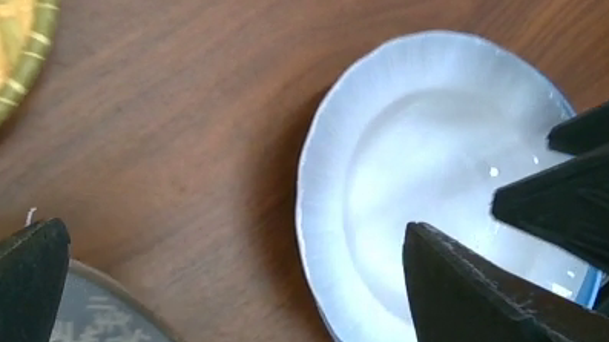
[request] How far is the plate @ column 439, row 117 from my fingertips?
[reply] Looks like 21.1 cm.
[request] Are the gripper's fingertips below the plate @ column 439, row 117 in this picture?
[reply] Yes.
